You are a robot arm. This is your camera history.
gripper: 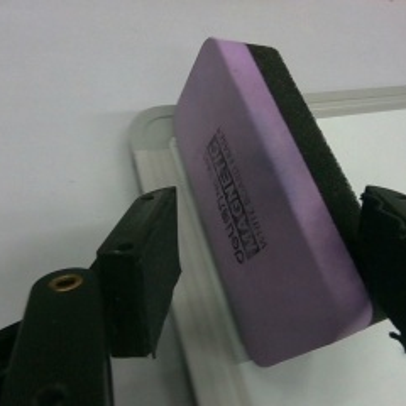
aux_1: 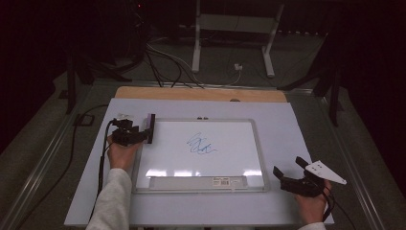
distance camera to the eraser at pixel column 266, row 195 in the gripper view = 0.121 meters.
